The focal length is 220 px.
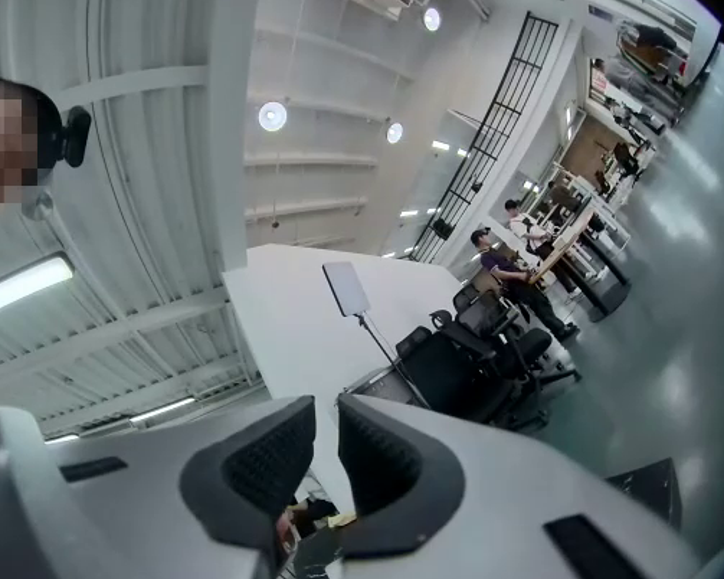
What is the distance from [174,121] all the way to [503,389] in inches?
106.17

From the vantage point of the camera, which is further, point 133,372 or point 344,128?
point 344,128

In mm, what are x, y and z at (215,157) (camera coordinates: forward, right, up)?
(1007, -862, 817)

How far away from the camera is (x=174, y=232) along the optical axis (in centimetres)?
136.5

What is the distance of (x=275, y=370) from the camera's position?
146.9 cm

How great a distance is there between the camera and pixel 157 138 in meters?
0.830

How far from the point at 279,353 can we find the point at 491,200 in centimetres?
566.4

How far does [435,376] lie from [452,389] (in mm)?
175

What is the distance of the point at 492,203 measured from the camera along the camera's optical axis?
4.827 meters

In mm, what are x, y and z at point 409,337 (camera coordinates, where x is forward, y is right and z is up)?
(2090, 464, -463)

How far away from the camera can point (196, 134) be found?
96.7 cm

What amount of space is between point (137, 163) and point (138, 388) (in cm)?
366.2

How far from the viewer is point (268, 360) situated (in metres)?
1.485

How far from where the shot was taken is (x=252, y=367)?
374.0 cm

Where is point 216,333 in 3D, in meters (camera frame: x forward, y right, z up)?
(2.702, -2.109, -0.661)

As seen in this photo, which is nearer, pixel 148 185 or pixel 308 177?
pixel 148 185

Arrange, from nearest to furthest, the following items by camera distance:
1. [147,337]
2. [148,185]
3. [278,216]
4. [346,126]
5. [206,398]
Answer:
[148,185], [147,337], [206,398], [346,126], [278,216]

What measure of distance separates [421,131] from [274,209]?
4.488 m

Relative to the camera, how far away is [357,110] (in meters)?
4.452

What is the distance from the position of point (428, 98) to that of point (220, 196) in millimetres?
6026

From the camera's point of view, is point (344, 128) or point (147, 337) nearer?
point (147, 337)

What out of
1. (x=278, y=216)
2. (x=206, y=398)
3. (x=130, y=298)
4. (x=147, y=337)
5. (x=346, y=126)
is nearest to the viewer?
(x=130, y=298)

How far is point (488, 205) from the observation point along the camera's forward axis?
492.4cm
